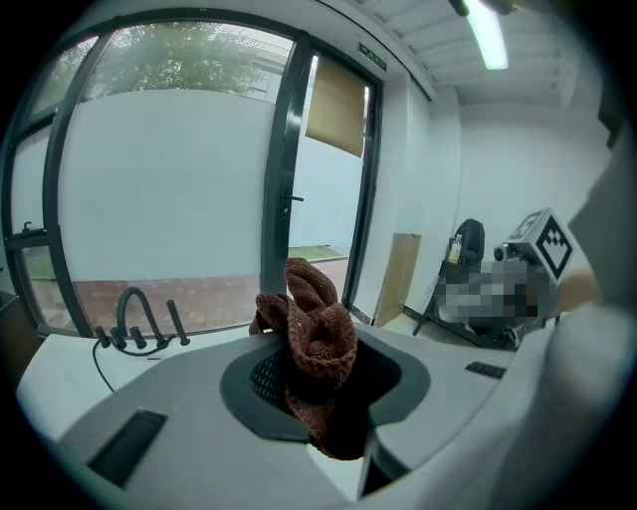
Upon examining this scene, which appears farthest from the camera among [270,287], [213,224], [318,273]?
[270,287]

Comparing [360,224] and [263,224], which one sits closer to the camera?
[263,224]

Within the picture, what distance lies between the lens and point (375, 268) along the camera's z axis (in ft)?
4.577

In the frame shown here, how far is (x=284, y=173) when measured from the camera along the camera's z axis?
2.938ft

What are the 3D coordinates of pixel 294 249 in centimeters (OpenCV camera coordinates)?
(-21.4, -3.7, 124.7)

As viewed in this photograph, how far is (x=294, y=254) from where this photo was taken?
1.248m

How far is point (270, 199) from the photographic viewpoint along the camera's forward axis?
90.4 centimetres

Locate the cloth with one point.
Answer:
[316,343]

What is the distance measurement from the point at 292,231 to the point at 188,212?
689 millimetres

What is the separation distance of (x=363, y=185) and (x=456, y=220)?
3.392 ft

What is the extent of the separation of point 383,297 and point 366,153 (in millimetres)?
1372

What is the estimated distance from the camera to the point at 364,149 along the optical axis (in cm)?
120.4

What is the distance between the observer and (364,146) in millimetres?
1196

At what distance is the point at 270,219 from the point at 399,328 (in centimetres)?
169.0

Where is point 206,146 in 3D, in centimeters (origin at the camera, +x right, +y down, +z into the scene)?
(-66.0, -62.6, 63.9)

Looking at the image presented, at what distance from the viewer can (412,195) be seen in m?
1.243

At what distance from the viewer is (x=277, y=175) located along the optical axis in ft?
2.851
